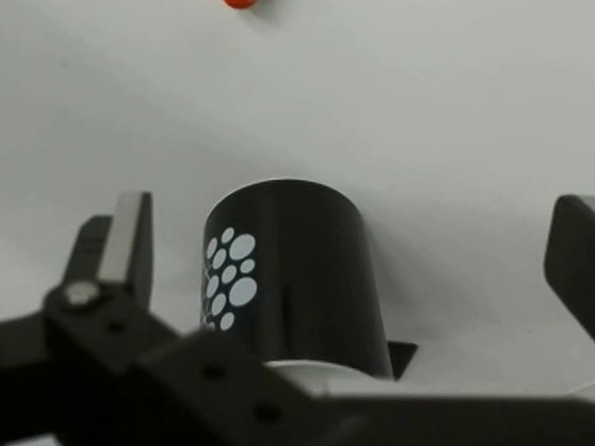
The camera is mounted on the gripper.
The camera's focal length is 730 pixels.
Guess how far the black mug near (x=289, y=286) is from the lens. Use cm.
The estimated depth of the black mug near (x=289, y=286) from the camera is 30.3 cm.

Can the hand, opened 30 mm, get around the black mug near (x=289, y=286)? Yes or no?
No.

